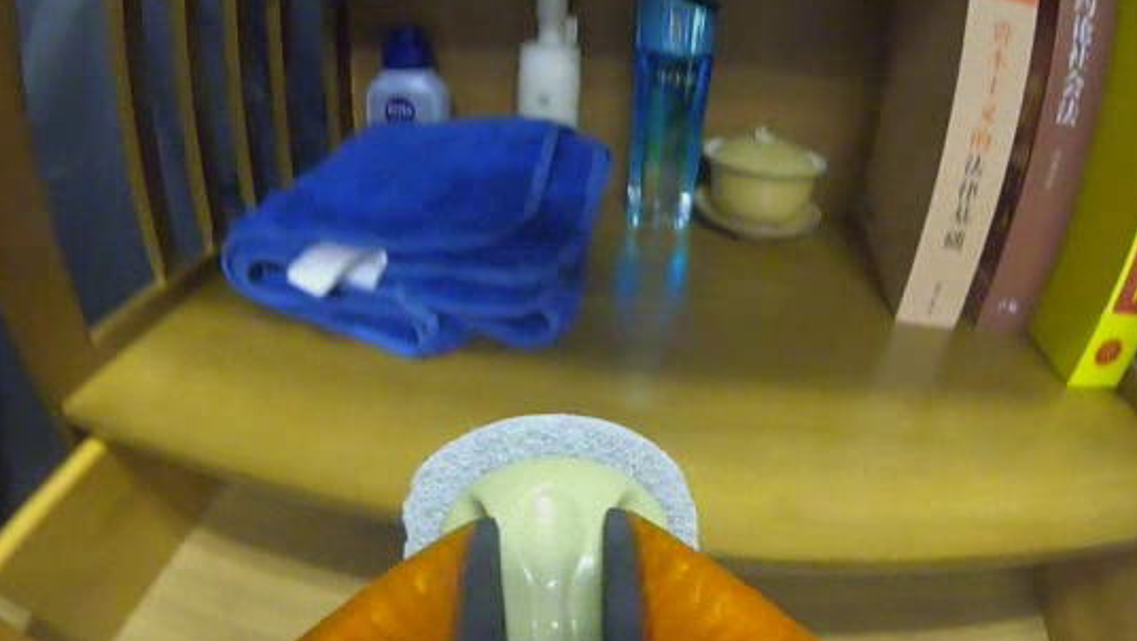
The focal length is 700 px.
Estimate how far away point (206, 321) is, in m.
0.346
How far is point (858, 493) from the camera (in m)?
0.246
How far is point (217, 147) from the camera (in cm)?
39.5
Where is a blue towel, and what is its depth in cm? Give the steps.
Location: (463, 194)
Edge pixels: (223, 250), (593, 228)
Size in the image = √((593 - 223)² + (250 - 228)²) = 371 px
Real size ≈ 19.8 cm
Depth = focal length · real size / size in the image = 700 · 19.8 / 371 = 37.4 cm
